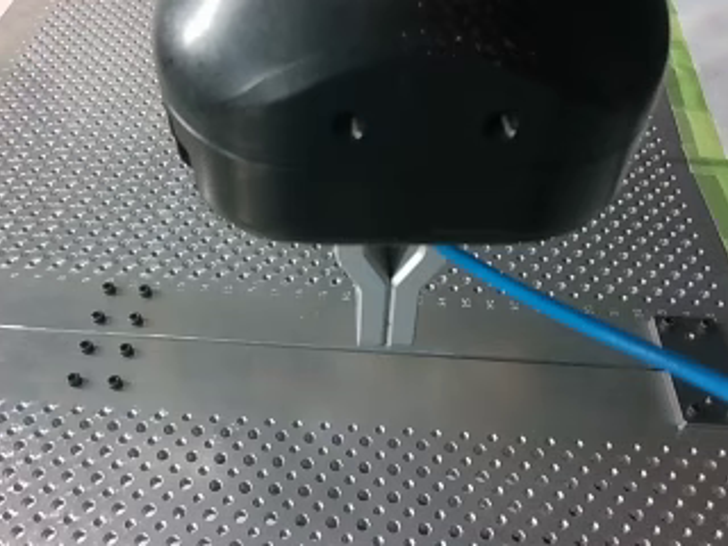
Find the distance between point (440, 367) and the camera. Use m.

0.53

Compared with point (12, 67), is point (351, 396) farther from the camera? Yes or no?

No.

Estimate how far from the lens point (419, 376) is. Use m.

0.53

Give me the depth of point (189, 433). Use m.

0.48

